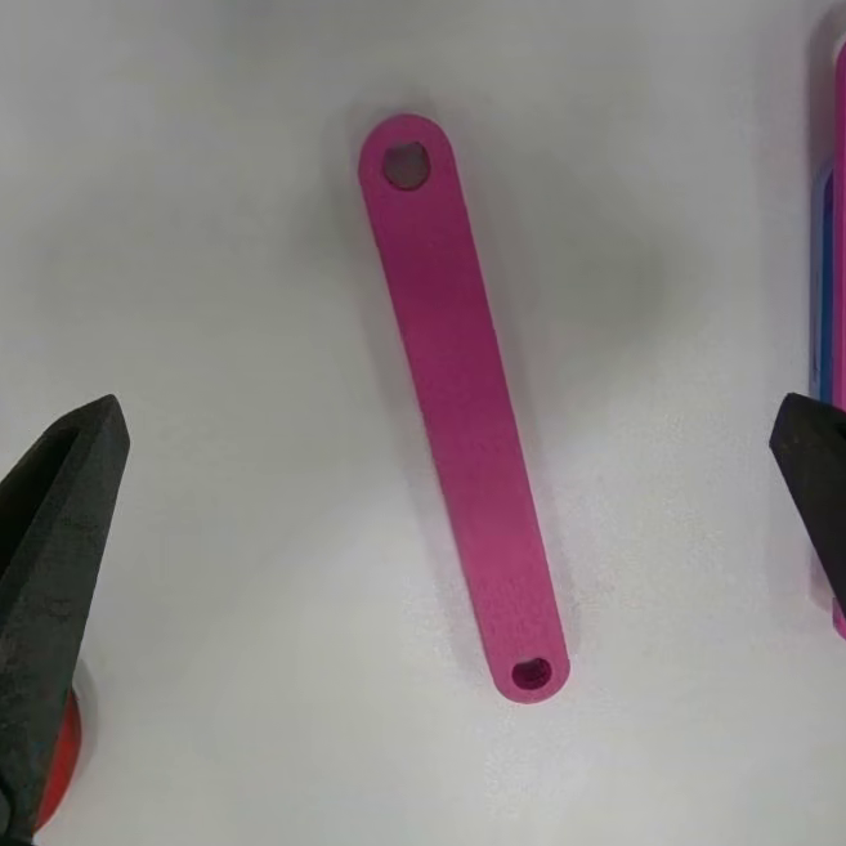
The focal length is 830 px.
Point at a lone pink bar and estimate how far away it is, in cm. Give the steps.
Position in the image: (464, 406)
Opposite edges: (393, 116), (539, 700)
Apparent span = sqrt((539 - 393)^2 + (700 - 116)^2) = 602 px
Real span ≈ 12.8 cm
Distance = focal length * real span / apparent span = 830 * 12.8 / 602 = 17.6 cm
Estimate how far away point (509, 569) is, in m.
0.179
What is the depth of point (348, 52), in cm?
14.9
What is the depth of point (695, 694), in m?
0.201
